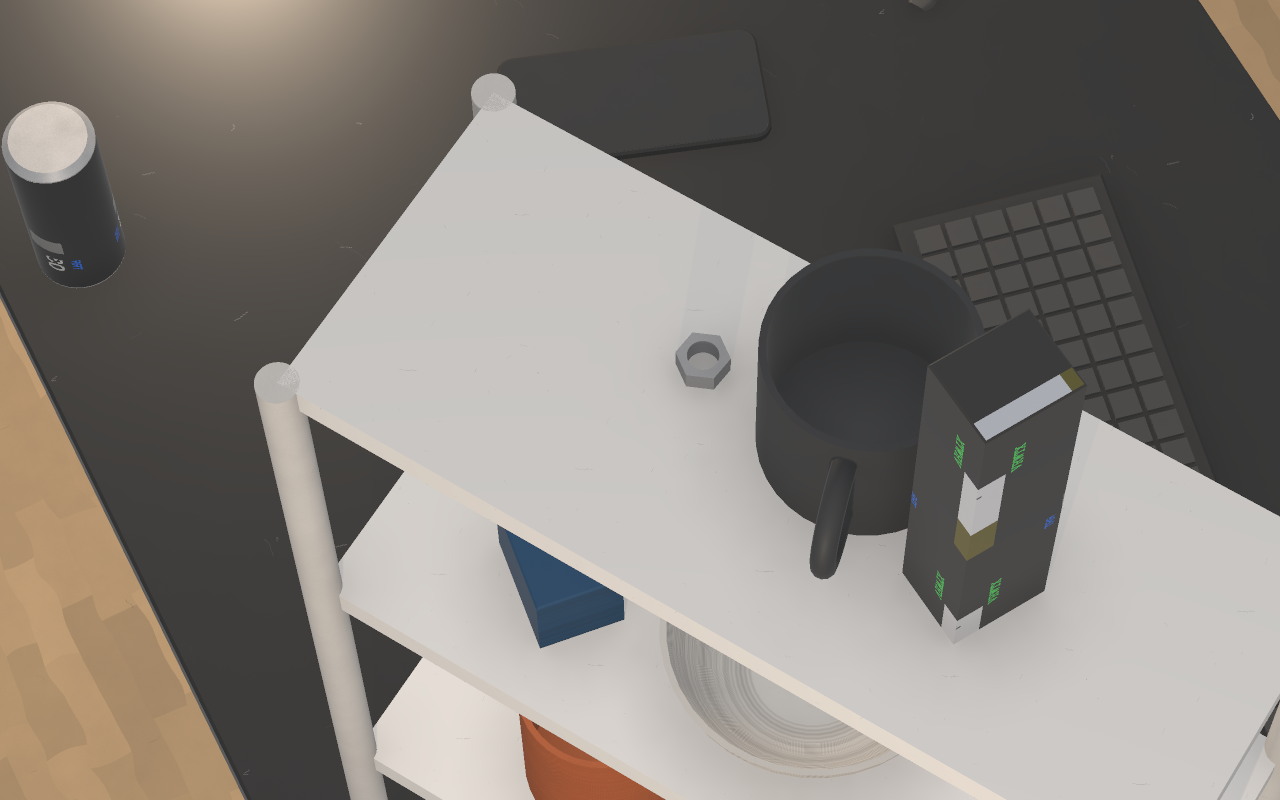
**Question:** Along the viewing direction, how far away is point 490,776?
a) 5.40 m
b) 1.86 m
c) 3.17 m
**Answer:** b

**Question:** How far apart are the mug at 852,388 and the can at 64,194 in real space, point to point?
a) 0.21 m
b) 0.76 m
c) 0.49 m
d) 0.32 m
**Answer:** b

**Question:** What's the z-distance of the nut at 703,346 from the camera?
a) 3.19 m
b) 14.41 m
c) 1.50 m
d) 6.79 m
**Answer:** c

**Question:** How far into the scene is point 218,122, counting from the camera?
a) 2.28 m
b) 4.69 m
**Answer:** a

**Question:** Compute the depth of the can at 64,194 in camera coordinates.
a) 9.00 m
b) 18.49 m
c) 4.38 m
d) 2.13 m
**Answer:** d

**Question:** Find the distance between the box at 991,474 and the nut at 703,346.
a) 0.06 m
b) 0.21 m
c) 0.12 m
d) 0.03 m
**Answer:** b

